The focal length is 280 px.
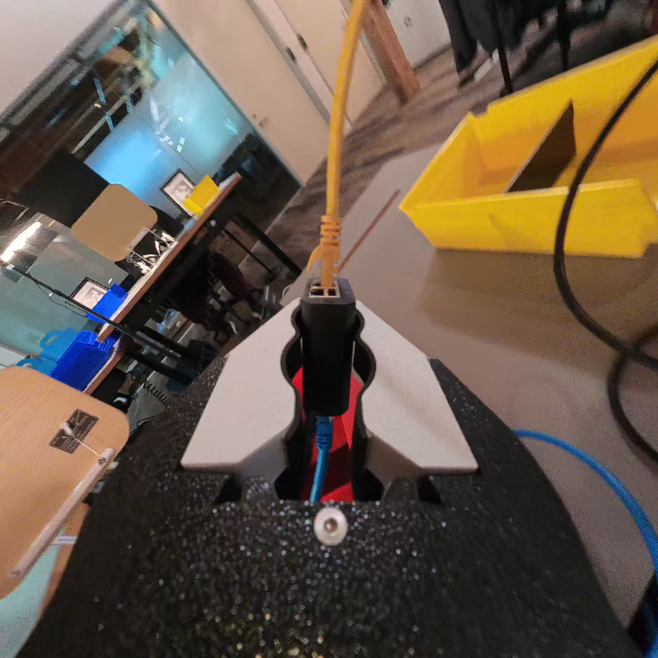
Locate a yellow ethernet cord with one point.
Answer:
(335,141)

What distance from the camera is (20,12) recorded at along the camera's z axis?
8.036 feet

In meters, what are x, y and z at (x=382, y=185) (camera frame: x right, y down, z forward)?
(0.152, -0.407, 0.805)

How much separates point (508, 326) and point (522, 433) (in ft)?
0.438

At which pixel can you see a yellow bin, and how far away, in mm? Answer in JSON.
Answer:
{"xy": [518, 213], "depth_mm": 328}

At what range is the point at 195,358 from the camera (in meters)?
2.097

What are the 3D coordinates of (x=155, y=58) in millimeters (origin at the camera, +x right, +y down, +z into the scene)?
(-1869, -2922, 3057)

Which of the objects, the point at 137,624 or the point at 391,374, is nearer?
the point at 137,624

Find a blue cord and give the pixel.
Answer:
(321,445)

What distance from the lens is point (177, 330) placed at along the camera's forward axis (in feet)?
12.433

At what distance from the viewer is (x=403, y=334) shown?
17.41 inches

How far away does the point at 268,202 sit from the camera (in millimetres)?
4086

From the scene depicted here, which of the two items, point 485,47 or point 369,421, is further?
point 485,47

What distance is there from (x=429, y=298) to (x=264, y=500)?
0.436 m

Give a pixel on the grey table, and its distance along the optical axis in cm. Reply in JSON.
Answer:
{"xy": [482, 340], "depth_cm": 35.2}

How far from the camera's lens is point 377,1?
2682mm

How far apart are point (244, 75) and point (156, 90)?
104.6cm

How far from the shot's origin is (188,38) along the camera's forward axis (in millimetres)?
3061

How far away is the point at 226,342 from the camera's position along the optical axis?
104.94 inches

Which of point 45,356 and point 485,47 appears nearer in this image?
point 485,47

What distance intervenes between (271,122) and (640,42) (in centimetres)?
353.1

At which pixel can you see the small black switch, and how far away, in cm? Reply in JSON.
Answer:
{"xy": [328, 358], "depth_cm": 11.3}
